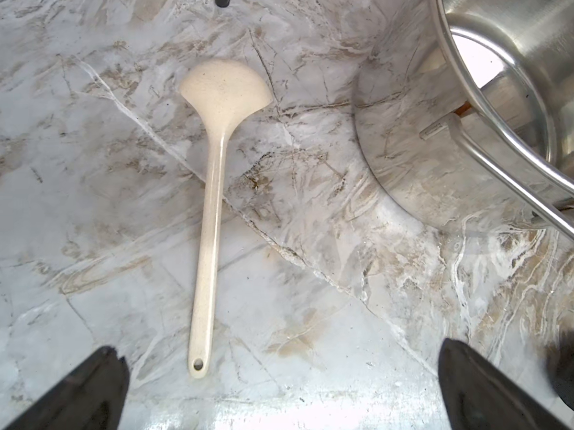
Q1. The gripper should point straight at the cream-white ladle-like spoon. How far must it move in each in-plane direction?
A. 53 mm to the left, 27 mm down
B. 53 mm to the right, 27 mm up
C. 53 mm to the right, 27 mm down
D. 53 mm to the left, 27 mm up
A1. D. 53 mm to the left, 27 mm up

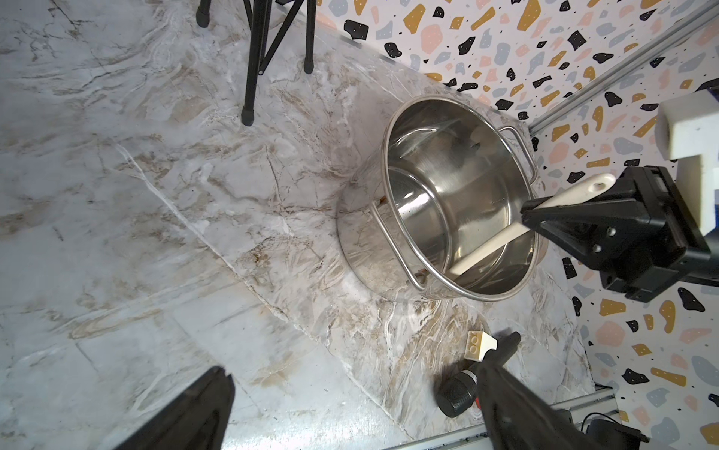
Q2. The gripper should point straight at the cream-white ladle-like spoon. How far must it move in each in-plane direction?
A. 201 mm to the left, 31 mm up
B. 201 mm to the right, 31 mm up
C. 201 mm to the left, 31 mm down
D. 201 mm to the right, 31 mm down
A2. B. 201 mm to the right, 31 mm up

